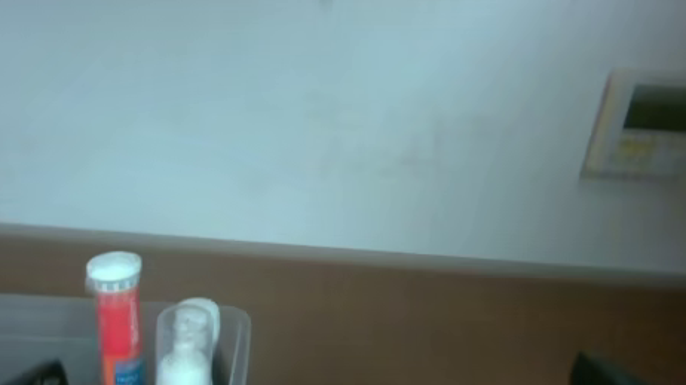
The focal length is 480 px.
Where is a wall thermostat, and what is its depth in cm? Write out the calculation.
Location: (654, 116)
Edges: (647, 175), (655, 73)
Span in pixels = sqrt((655 - 647)**2 + (175 - 73)**2) = 102 px
Physical span ~ 12.6 cm
Distance from the camera = focal length * physical span / span in pixels = 480 * 12.6 / 102 = 59.3 cm
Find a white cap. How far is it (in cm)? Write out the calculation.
Location: (113, 266)
Edges: (86, 270), (140, 270)
Span in pixels = 140 - 86 = 54 px
Physical span ~ 3.3 cm
Distance from the camera = focal length * physical span / span in pixels = 480 * 3.3 / 54 = 29.3 cm
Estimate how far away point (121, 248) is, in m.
0.636
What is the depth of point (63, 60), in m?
0.588
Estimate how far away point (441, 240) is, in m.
0.654
